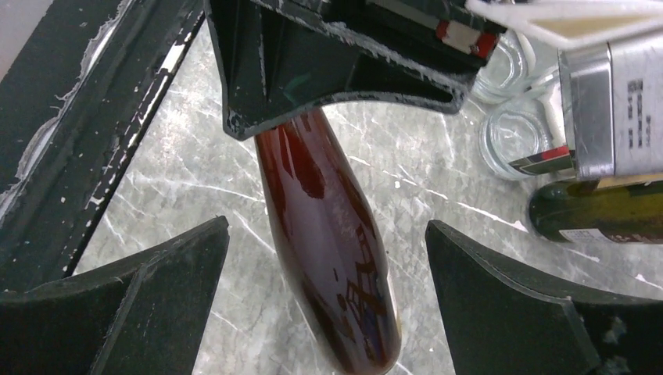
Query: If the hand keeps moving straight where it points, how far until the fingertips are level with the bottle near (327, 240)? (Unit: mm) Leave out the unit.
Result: 16
